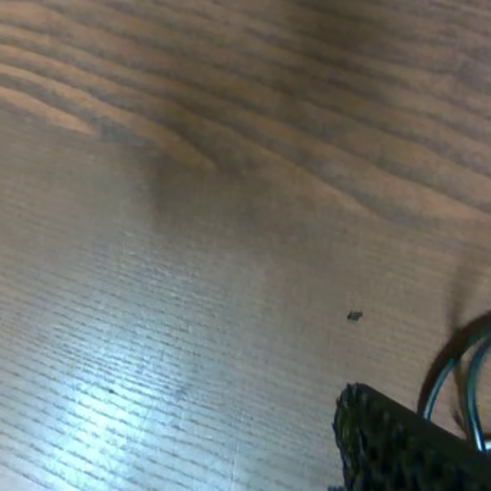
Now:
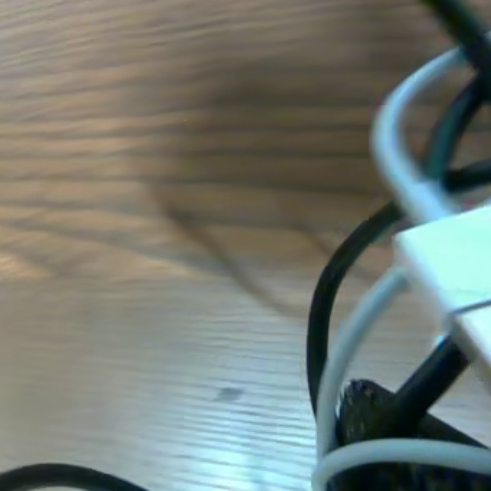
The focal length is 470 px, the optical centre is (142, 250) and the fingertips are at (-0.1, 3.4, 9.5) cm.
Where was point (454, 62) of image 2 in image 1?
out of view
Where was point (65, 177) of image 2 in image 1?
[265, 83]
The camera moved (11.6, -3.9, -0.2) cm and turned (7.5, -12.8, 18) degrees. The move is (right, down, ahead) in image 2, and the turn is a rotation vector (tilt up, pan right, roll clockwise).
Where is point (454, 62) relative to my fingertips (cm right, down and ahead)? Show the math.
Match in image 1: out of view, so can't triangulate
Depth by eye ~ 15.3 cm
Right of the camera ~ 10.3 cm
Down from the camera ~ -6.2 cm
Offset = (right, down, depth) - fingertips = (10.3, -6.2, 15.3) - (-0.1, 3.4, 9.5) = (10.4, -9.6, 5.8) cm
Would the fingertips close on that exact spot? no
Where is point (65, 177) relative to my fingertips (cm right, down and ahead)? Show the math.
Match in image 1: (265, 83)
Lens distortion: small
Corrected for the turn = (265, 83) rotated by (-7.5, 12.8, -18) degrees = (324, 92)
Parallax in x = 324 - 65 = 259 px
Pixels from centre = 324 - 142 = 182 px
Depth = (focal length * move right - pixels from centre * move ahead) / parallax = (470 * 11.6 - 182 * (-0.2)) / 259 = (5452 - (-36.4)) / 259 = 5488.4 / 259 = 21.2 cm
Right of the camera = (x - centre x) * depth / focal length = (65 - 142) * 21.2 / 470 = -3.5 cm
Down from the camera = (y - centre y) * depth / focal length = (177 - 250) * 21.2 / 470 = -3.3 cm
Offset = (right, down, depth) - fingertips = (-3.5, -3.3, 21.2) - (-0.1, 3.4, 9.5) = (-3.4, -6.7, 11.7) cm
Would the fingertips close on that exact spot? no
